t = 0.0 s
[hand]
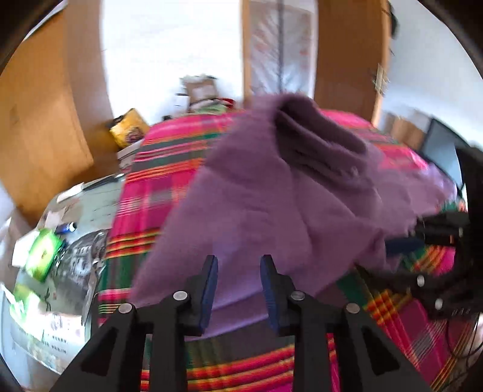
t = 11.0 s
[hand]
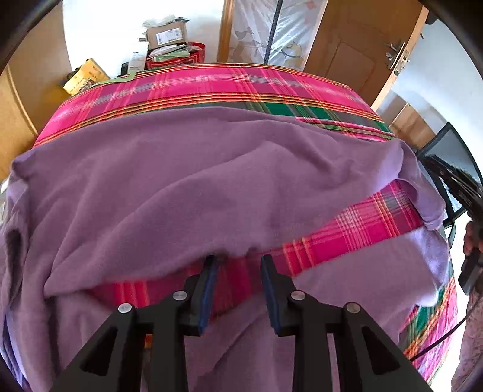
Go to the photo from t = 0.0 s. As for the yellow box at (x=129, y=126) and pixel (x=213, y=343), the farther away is the yellow box at (x=129, y=126).
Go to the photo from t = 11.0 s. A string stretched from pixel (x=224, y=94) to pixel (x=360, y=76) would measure 93.2 cm.
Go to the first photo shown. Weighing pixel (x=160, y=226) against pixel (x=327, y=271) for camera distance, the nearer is pixel (x=327, y=271).
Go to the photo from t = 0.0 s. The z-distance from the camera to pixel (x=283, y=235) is 14.1 cm.
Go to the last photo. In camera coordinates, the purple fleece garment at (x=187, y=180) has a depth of 11.7 cm.
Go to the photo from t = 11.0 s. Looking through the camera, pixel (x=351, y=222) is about 16.3 cm away.
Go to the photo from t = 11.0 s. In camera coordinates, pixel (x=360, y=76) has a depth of 61.2 cm.
